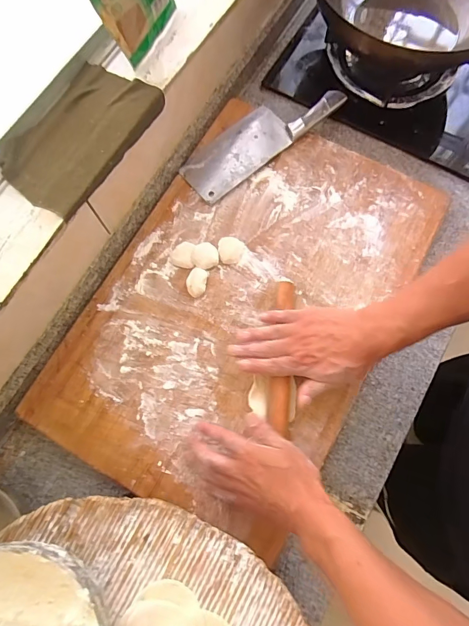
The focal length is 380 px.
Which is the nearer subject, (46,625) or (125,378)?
(46,625)

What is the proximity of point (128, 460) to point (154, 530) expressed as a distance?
12.6 centimetres

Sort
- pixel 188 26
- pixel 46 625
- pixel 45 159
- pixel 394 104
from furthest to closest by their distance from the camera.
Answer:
pixel 394 104
pixel 188 26
pixel 45 159
pixel 46 625

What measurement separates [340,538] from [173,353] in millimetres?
297

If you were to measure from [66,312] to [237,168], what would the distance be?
1.098 feet

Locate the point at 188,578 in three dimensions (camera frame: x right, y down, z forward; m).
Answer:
(-0.045, 0.263, 0.381)

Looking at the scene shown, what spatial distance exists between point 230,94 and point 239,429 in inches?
21.15

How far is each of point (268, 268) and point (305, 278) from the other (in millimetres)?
56

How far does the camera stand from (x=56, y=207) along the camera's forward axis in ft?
1.500

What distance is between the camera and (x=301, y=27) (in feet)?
2.350

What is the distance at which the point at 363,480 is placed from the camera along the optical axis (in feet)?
1.669

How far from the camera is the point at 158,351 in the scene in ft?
1.763

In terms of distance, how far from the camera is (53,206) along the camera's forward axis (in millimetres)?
459

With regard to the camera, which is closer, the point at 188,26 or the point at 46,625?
the point at 46,625

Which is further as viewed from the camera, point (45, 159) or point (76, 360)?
point (76, 360)

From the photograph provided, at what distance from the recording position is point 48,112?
487 mm

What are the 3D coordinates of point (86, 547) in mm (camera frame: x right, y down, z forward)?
(-150, 238, 391)

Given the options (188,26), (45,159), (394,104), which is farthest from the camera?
(394,104)

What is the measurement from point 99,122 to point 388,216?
42.4 cm

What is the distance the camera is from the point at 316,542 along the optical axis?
0.382 metres

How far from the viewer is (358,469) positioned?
51.3 cm

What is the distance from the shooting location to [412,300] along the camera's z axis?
42.4cm

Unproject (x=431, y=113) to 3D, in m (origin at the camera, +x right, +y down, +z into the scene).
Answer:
(0.334, -0.337, 0.650)
